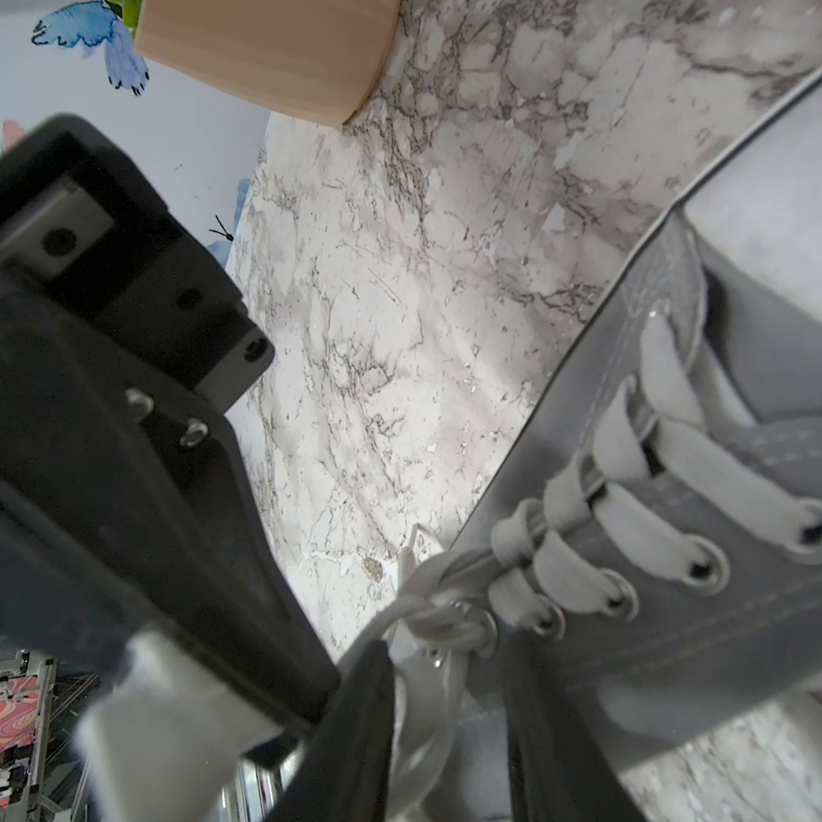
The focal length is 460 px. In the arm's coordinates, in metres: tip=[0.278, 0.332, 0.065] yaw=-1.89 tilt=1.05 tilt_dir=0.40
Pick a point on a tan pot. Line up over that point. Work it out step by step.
Tan pot: pixel (299, 55)
Going straight down, the gripper lands at: (440, 670)
Offset right in the picture ≈ -0.134 m
Offset up in the picture ≈ 0.274 m
Picture right, in the arm's axes = (cos(yaw), sin(yaw)) = (cos(-1.89), sin(-1.89)) = (-0.314, -0.949)
Picture up, in the arm's axes = (-sin(yaw), cos(yaw)) = (0.949, -0.314)
Move = offset right * picture right + offset up * picture up = -0.134 * (-0.314, -0.949) + 0.274 * (0.949, -0.314) = (0.302, 0.041) m
Goal = tip + move = (0.278, 0.332) + (0.302, 0.041) = (0.580, 0.373) m
Length of the move = sqrt(0.302^2 + 0.041^2) = 0.305 m
Lined up to begin with (within 0.02 m)? 0.305 >= 0.02, so no
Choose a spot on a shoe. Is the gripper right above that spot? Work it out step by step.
Shoe: pixel (788, 498)
Going straight down, the gripper lands at: (440, 670)
Offset right in the picture ≈ 0.060 m
Offset up in the picture ≈ 0.031 m
Picture right, in the arm's axes = (cos(yaw), sin(yaw)) = (cos(-1.89), sin(-1.89)) = (-0.314, -0.949)
Picture up, in the arm's axes = (-sin(yaw), cos(yaw)) = (0.949, -0.314)
Move = offset right * picture right + offset up * picture up = 0.060 * (-0.314, -0.949) + 0.031 * (0.949, -0.314) = (0.011, -0.067) m
Goal = tip + move = (0.278, 0.332) + (0.011, -0.067) = (0.289, 0.265) m
Length of the move = sqrt(0.011^2 + (-0.067)^2) = 0.068 m
Lined up (within 0.02 m)? 0.068 >= 0.02, so no
